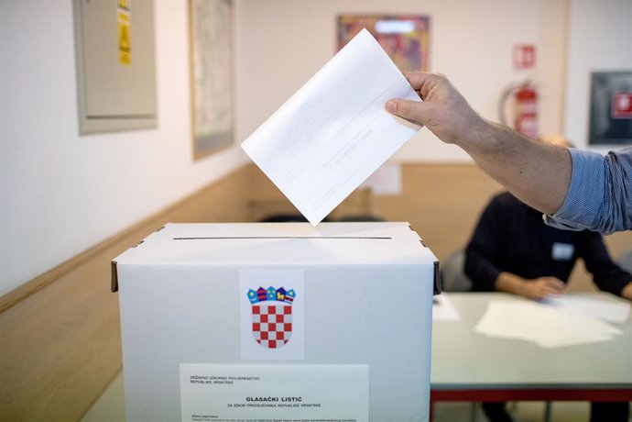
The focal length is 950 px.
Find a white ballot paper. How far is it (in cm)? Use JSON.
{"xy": [333, 128], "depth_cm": 113.3}
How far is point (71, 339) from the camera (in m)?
1.48
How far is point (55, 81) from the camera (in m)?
1.48
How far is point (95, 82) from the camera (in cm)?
162.7
